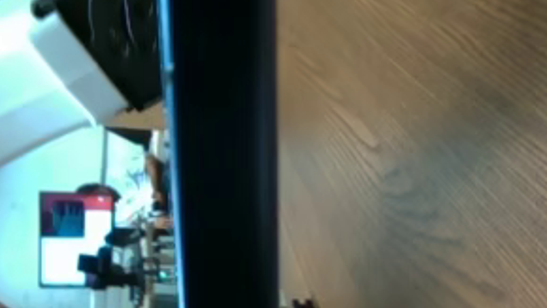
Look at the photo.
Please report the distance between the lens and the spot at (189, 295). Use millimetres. 53
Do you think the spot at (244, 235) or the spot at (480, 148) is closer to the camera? spot at (244, 235)
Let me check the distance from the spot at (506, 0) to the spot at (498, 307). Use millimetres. 165
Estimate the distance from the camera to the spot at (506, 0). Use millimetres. 341
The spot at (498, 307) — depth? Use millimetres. 335
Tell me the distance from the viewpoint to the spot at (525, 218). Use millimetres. 319
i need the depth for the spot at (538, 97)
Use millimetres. 313
